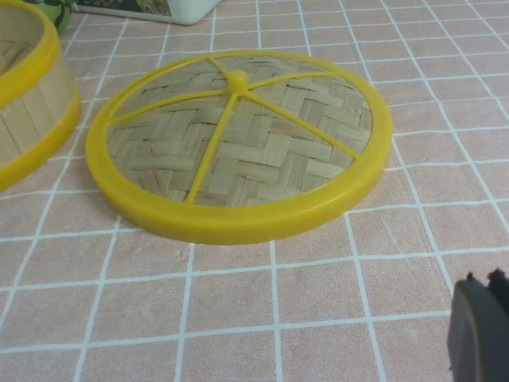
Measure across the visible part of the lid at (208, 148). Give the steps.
True span ~ 21.0 cm
Endpoints: (87, 158), (391, 135)
Span in pixels = sqrt((391 - 87)**2 + (158 - 135)**2) = 305 px
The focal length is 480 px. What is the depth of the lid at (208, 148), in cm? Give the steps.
Depth = focal length * true span / span in pixels = 480 * 21.0 / 305 = 33.0 cm
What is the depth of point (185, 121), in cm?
33.4
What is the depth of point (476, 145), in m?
0.356
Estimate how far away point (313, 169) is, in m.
0.307
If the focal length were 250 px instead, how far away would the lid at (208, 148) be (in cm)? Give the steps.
Depth = focal length * true span / span in pixels = 250 * 21.0 / 305 = 17.2 cm
